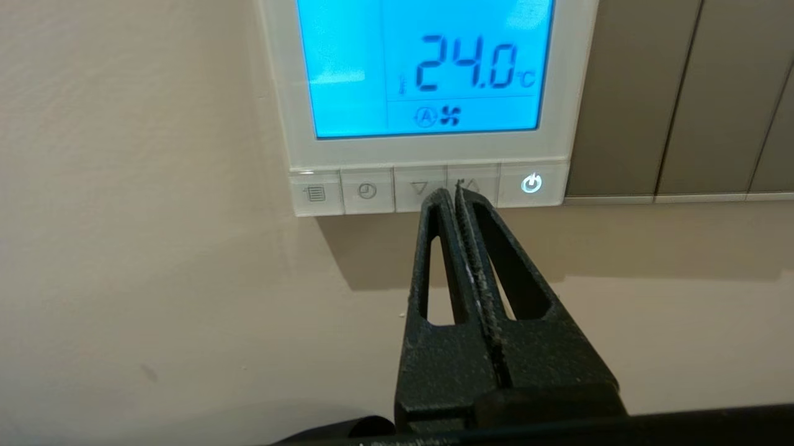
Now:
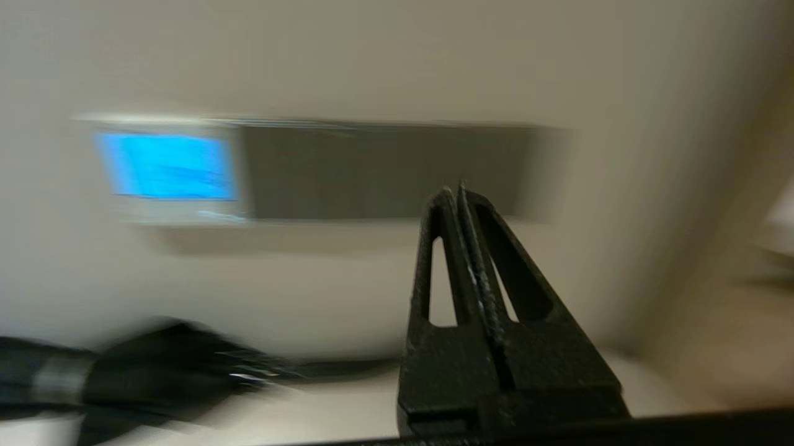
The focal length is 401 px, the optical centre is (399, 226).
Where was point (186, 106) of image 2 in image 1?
out of view
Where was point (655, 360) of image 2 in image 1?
out of view
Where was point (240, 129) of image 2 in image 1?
out of view
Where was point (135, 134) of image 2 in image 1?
out of view
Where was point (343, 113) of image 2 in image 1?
out of view
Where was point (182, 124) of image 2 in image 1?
out of view
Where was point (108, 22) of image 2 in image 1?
out of view
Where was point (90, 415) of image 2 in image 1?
out of view
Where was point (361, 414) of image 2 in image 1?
out of view
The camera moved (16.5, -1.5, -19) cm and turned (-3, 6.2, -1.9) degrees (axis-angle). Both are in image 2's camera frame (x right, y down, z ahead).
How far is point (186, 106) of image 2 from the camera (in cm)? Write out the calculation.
Same point in image 1: out of view, so can't triangulate
Estimated depth: about 29.4 cm
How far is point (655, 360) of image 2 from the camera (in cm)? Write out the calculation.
Same point in image 1: out of view, so can't triangulate
Estimated depth: about 46.1 cm
